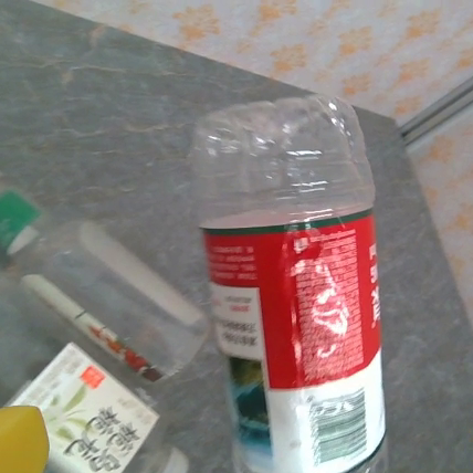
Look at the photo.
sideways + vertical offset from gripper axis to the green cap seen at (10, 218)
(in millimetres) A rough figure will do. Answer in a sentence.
To center the green cap seen at (10, 218) on the tool axis, the gripper moves 171 mm to the left and 26 mm down.

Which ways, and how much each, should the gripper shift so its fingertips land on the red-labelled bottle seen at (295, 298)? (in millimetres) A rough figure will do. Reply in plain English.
11 mm to the right, 4 mm up and 48 mm forward, gripper frame.

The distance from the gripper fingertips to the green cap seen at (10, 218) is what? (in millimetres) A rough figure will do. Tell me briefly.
Estimated at 269 mm.

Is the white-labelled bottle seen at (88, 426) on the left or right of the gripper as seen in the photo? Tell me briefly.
The white-labelled bottle seen at (88, 426)? left.

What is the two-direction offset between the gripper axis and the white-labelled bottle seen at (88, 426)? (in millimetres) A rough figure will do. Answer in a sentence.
To center the white-labelled bottle seen at (88, 426) on the tool axis, the gripper moves 108 mm to the left and 137 mm down.

